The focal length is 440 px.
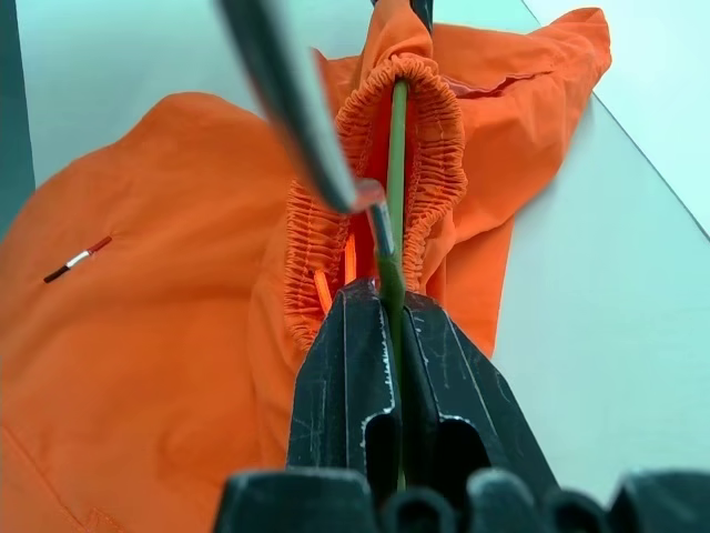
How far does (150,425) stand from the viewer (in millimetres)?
188

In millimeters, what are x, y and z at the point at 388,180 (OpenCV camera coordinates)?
(10, -21, 108)

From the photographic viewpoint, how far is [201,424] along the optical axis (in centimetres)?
19.0

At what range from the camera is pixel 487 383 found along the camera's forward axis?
6.4 cm

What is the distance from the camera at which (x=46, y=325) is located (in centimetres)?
21.0

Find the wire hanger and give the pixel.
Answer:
[396,168]

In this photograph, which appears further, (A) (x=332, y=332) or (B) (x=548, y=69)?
(B) (x=548, y=69)

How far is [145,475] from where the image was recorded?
0.589 feet

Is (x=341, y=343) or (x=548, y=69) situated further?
(x=548, y=69)

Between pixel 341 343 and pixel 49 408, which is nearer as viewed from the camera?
pixel 341 343

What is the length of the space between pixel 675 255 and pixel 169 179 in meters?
0.300

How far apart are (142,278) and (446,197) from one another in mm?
172

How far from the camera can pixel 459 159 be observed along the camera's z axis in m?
0.127

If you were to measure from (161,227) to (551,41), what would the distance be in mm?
263

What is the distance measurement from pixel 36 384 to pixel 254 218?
0.132 metres

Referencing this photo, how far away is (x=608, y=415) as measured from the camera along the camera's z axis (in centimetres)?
20.2

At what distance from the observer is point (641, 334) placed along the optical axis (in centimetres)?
22.4

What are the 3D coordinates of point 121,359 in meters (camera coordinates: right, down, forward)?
(-0.107, 0.045, 0.204)
